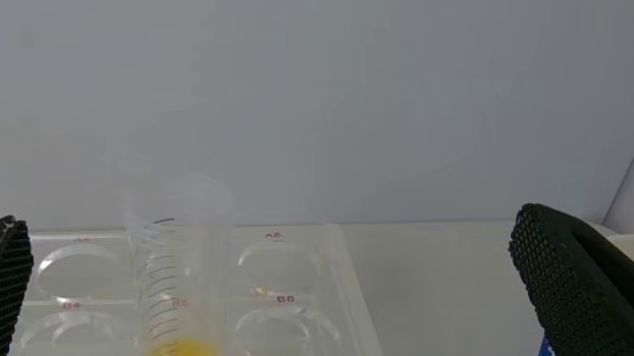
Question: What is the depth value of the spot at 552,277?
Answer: 11.7 cm.

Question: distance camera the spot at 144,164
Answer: 34.5 cm.

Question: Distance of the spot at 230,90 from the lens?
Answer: 33.3 cm.

